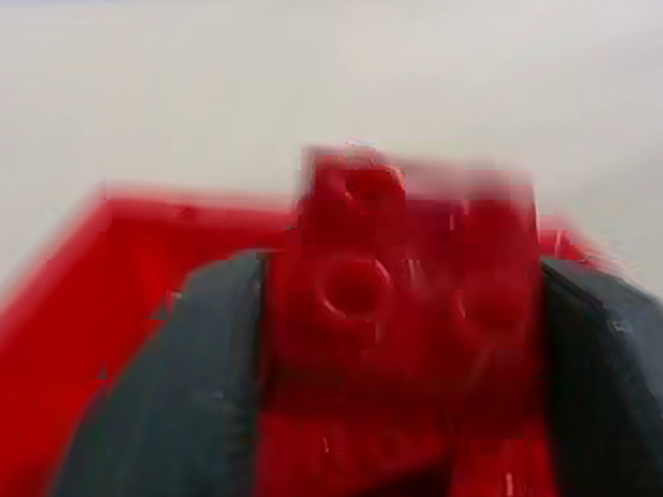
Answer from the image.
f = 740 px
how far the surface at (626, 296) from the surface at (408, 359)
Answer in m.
0.026 meters
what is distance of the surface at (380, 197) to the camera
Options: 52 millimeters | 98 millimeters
98 millimeters
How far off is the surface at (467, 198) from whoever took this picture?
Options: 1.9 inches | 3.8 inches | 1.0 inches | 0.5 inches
3.8 inches
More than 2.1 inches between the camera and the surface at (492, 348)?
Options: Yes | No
Yes
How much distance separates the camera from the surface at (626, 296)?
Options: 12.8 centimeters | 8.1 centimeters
8.1 centimeters
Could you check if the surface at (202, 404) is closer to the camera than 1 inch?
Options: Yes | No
No
